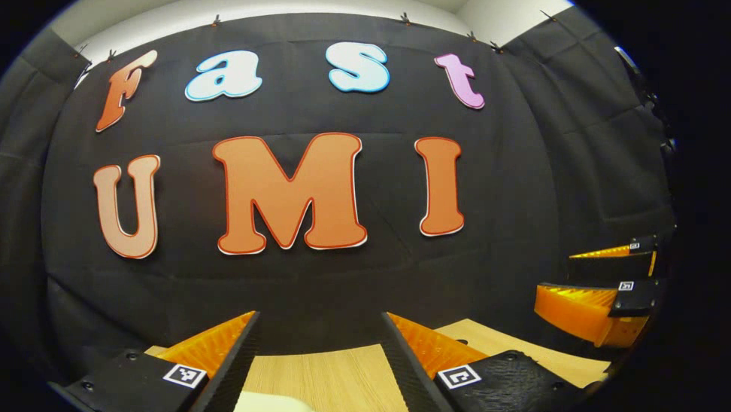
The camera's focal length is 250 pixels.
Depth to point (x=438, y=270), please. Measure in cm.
Approximately 71.3 cm.

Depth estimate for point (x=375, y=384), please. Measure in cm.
That's 49.9 cm.

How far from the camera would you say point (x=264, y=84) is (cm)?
It's 50.6 cm away.

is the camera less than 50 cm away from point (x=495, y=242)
no

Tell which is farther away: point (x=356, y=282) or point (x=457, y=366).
Point (x=356, y=282) is more distant.

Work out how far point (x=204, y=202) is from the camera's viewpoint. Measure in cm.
I'd say 47.3 cm.

